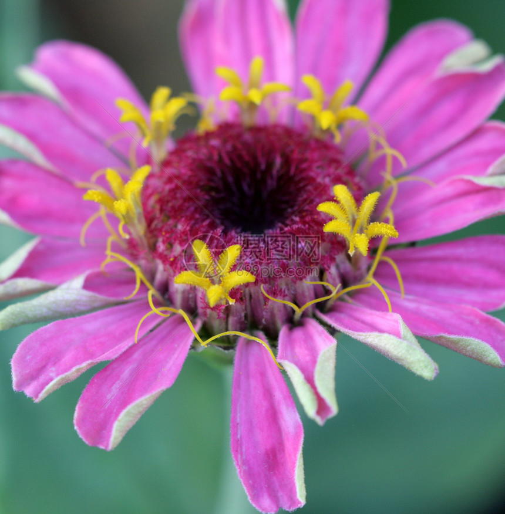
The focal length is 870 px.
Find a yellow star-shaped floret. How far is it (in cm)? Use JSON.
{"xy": [215, 273], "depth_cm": 7.7}
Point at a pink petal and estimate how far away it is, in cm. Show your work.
Position in the image: (75, 347)
Edges: (13, 378), (148, 310)
Size in pixels = √((148 − 13)² + (378 − 310)²) = 151 px
Physical size ≈ 1.3 cm
Depth = focal length × physical size ÷ size in pixels = 870 × 1.3 ÷ 151 = 7.5 cm
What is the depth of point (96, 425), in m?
0.071
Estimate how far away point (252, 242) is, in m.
0.081
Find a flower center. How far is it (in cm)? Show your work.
Position in the image: (243, 185)
Edges: (145, 200), (351, 169)
Size in pixels = √((351 − 145)² + (200 − 169)²) = 208 px
Physical size ≈ 2.1 cm
Depth = focal length × physical size ÷ size in pixels = 870 × 2.1 ÷ 208 = 8.8 cm
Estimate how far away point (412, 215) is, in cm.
8.7
